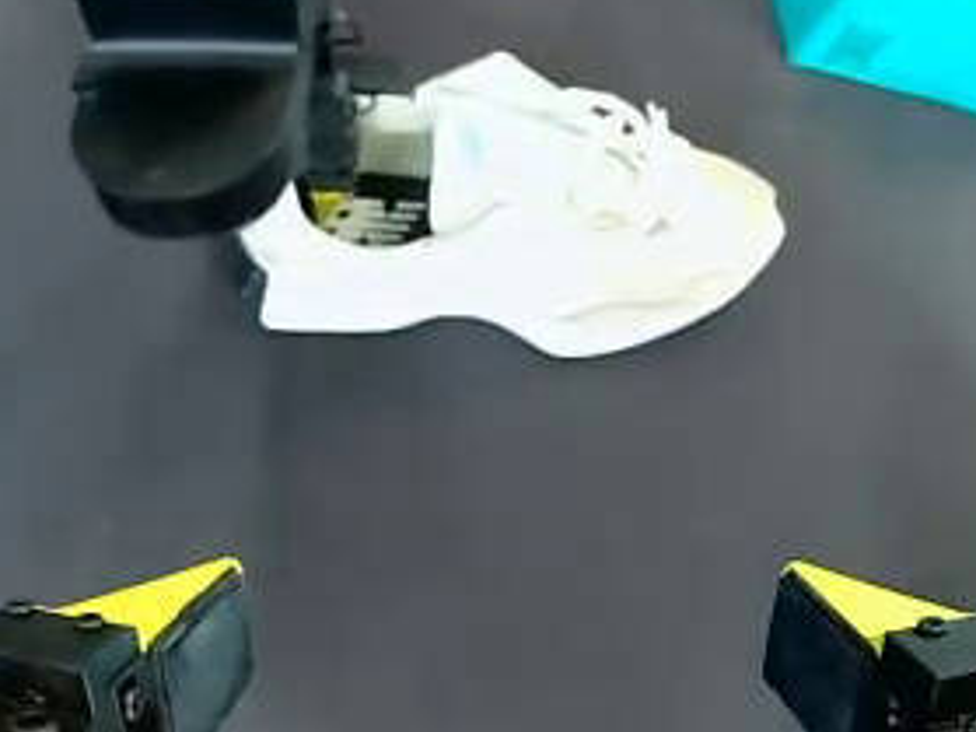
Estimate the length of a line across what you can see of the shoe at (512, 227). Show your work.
Physical size: about 12.4 cm
Opposite edges: (504, 326), (527, 68)
Size in the image = sqrt((527 - 504)^2 + (326 - 68)^2) = 259 px
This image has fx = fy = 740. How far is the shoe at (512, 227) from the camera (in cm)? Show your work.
Distance from the camera = focal length * physical size / size in the image = 740 * 12.4 / 259 = 35.4 cm
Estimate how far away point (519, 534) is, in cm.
35.8
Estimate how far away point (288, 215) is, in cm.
30.2
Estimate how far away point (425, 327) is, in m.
0.39
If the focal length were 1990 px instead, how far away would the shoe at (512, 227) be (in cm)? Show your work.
Distance from the camera = focal length * physical size / size in the image = 1990 * 12.4 / 259 = 95.3 cm
